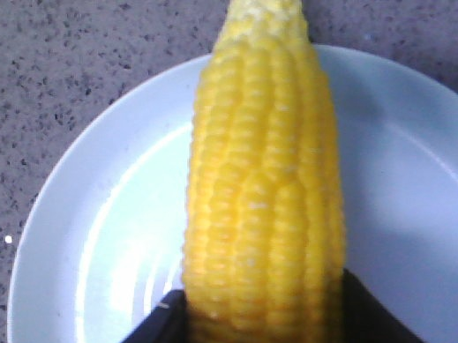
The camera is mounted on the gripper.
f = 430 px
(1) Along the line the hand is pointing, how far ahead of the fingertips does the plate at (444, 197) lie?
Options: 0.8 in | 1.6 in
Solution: 1.6 in
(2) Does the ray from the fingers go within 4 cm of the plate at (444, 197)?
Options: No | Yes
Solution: No
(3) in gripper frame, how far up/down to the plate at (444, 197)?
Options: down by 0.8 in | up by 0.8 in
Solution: up by 0.8 in
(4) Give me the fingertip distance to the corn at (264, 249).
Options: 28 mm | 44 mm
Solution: 28 mm
